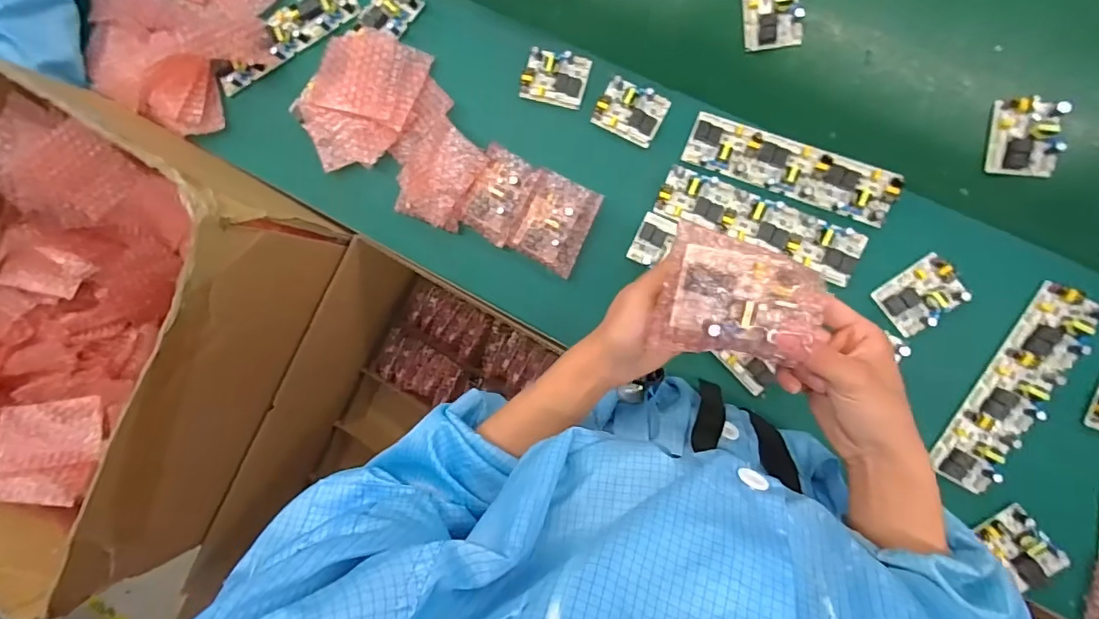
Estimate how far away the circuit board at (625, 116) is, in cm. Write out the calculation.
Edge pixels: (600, 95), (661, 124)
Physical size ≈ 8.5 cm
Size in the image = √((661 - 600)² + (124 - 95)²) = 68 px
Focal length ≈ 520 px
Distance from the camera = focal length · physical size / size in the image = 520 · 8.5 / 68 = 65.0 cm
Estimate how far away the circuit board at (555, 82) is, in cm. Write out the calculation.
Edge pixels: (523, 69), (587, 84)
Physical size ≈ 8.4 cm
Size in the image = √((587 - 523)² + (84 - 69)²) = 66 px
Distance from the camera = focal length · physical size / size in the image = 520 · 8.4 / 66 = 66.2 cm
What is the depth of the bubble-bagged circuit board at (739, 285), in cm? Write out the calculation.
Edge pixels: (661, 290), (824, 322)
Physical size ≈ 11.9 cm
Size in the image = √((824 - 661)² + (322 - 290)²) = 166 px
Distance from the camera = focal length · physical size / size in the image = 520 · 11.9 / 166 = 37.3 cm
